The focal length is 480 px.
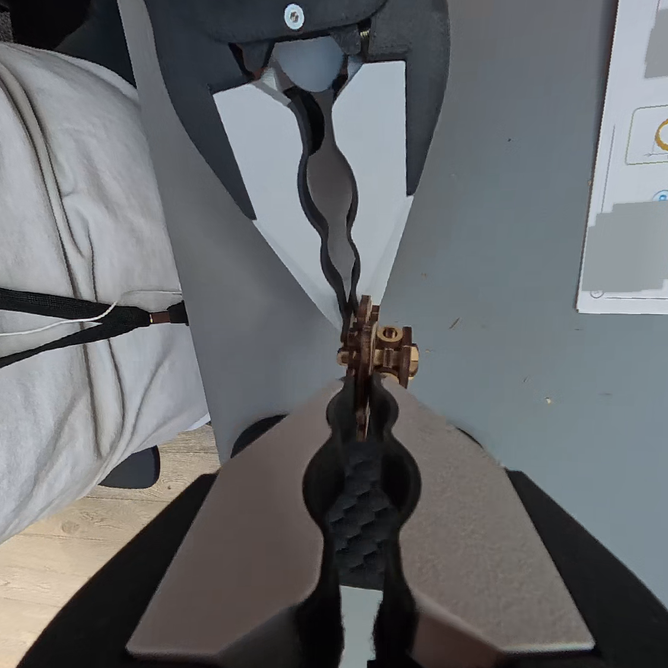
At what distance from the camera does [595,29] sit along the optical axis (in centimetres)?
22.6

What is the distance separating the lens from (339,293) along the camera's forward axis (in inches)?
8.21

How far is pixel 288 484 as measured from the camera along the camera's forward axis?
0.294 feet

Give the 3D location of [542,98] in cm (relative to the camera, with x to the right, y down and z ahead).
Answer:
(9.7, -10.4, 23.8)

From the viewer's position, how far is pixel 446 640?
5.9 centimetres

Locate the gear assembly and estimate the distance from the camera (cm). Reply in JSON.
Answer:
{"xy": [378, 353], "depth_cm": 16.3}

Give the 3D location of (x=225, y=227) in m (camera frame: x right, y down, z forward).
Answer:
(-0.064, -0.059, 0.314)

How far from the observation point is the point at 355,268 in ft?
0.671

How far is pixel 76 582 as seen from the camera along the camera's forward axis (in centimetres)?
167.3

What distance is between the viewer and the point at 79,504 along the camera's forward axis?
157.2 cm

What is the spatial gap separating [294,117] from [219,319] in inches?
6.97

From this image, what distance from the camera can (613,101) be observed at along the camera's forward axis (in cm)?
22.5
